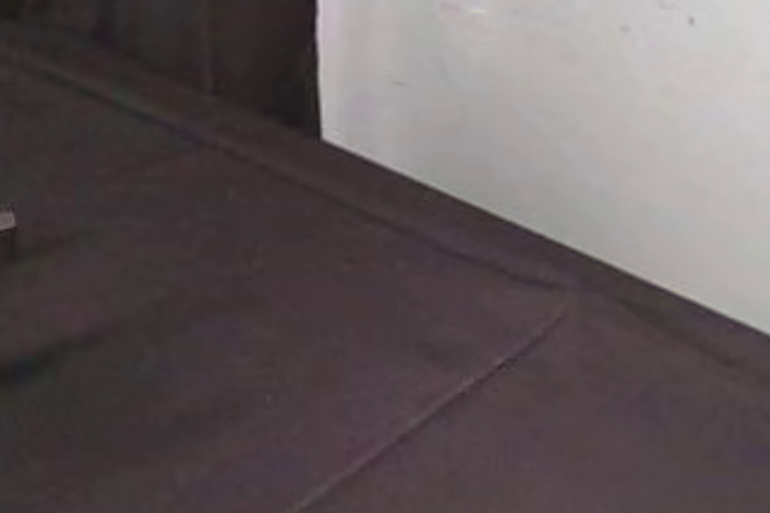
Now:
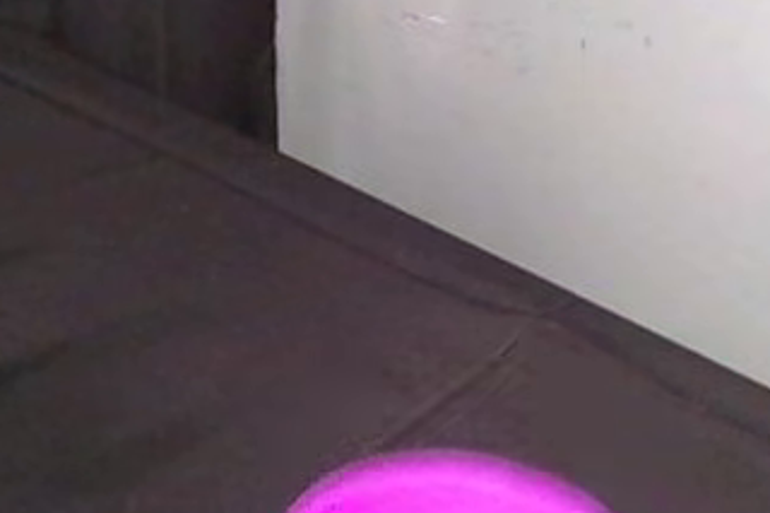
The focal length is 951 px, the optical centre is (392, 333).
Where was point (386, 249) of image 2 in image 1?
[429, 230]
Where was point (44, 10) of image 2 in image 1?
[92, 14]
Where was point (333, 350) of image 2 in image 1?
[377, 327]
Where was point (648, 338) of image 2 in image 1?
[696, 311]
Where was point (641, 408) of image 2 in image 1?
[689, 379]
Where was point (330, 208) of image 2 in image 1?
[374, 192]
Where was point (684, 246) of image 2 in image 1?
[733, 229]
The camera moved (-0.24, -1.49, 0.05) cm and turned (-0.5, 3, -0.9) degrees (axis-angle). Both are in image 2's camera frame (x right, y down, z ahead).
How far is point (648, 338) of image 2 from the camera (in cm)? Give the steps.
Match in image 1: (696, 311)
Lens distortion: small
With the camera's turn undone = (696, 311) rotated by (0.5, -3, 0.9) degrees = (642, 307)
Disparity in y = 307 − 338 = -31 px
Pixels from centre = 307 − 333 = -26 px
Depth = (focal length × move down − pixels from centre × move ahead) ÷ disparity = (951 × (-1.49) − (-26) × 0.05) ÷ (-31) = (-1416.99 − (-1.3)) ÷ (-31) = -1415.69 ÷ (-31) = 45.7 cm
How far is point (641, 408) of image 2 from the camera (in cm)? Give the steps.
Match in image 1: (689, 379)
Lens distortion: small
With the camera's turn undone = (689, 379) rotated by (0.5, -3, 0.9) degrees = (634, 374)
Disparity in y = 374 − 408 = -34 px
Pixels from centre = 374 − 333 = 41 px
Depth = (focal length × move down − pixels from centre × move ahead) ÷ disparity = (951 × (-1.49) − 41 × 0.05) ÷ (-34) = (-1416.99 − 2.05) ÷ (-34) = -1419.04 ÷ (-34) = 41.7 cm
